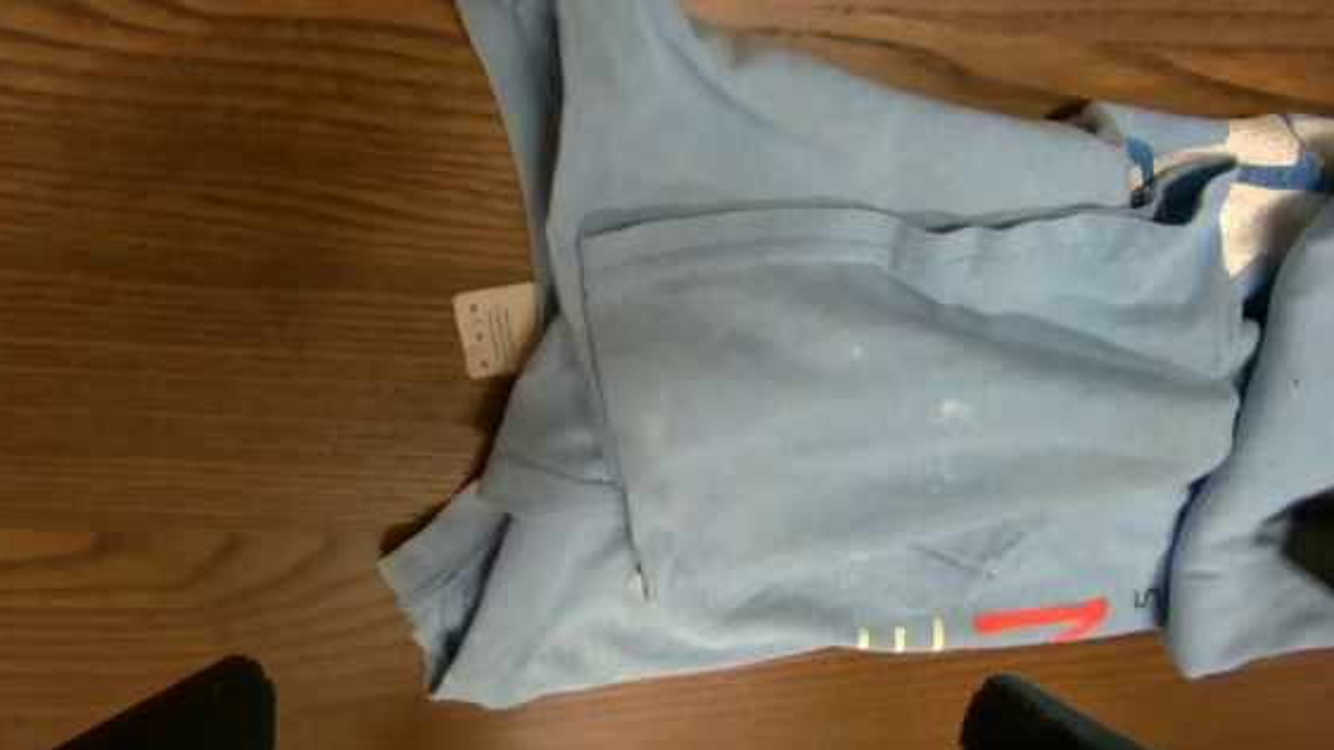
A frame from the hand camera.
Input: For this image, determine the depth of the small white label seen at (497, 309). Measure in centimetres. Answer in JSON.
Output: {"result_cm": 22.3}
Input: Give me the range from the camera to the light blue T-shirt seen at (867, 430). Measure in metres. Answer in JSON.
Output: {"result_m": 0.230}
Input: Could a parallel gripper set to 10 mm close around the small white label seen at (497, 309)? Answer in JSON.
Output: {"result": false}
